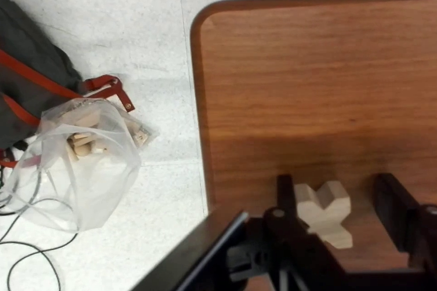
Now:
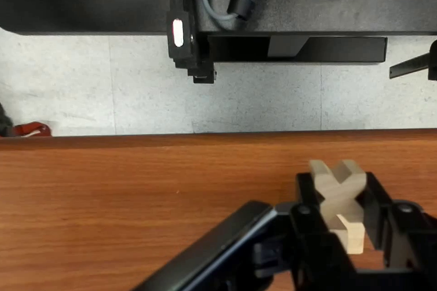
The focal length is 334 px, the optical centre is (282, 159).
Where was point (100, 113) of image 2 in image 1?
[172, 63]
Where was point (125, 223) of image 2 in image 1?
out of view
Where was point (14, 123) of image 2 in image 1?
[84, 77]
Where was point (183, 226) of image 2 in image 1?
out of view
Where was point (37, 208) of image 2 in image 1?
[315, 104]
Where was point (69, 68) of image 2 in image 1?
[137, 12]
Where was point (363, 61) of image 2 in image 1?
out of view
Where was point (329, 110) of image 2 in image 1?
hidden
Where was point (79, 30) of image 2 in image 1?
out of view
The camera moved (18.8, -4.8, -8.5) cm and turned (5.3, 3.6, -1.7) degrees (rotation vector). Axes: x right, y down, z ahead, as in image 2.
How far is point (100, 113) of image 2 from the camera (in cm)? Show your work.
In image 1: (172, 63)
Lens distortion: small
Corrected for the turn = (172, 63) rotated by (-5.3, -3.6, 1.7) degrees = (153, 90)
Parallax in x = 153 - 100 = 53 px
Pixels from centre = 153 - 282 = -129 px
Depth = (focal length * move right - pixels from centre * move ahead) / parallax = (334 * 18.8 - (-129) * (-8.5)) / 53 = (6279.2 - 1096.5) / 53 = 5182.7 / 53 = 97.8 cm
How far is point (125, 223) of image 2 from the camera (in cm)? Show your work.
In image 1: out of view, so can't triangulate
Estimated depth ~ 25.4 cm
